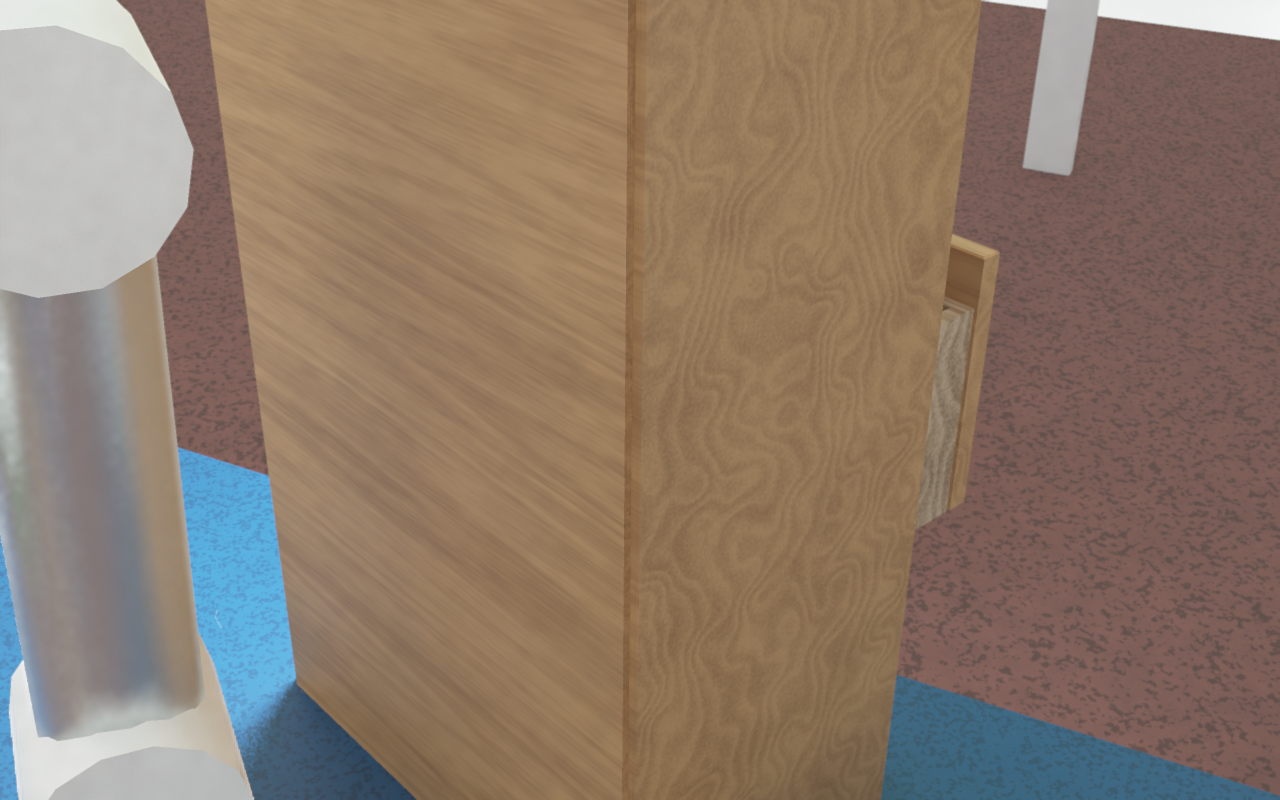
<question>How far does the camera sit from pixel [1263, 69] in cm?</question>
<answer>That's 436.5 centimeters.</answer>
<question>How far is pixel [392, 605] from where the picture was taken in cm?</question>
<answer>About 75.9 centimeters from the camera.</answer>
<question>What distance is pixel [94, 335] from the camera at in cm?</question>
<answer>Roughly 54.5 centimeters from the viewpoint.</answer>
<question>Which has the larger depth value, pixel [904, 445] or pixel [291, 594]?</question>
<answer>It would be pixel [291, 594].</answer>
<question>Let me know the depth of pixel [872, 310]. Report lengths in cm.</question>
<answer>Somewhere near 62.3 centimeters.</answer>
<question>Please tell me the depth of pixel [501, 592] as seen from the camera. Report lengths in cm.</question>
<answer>66.6 centimeters or so.</answer>
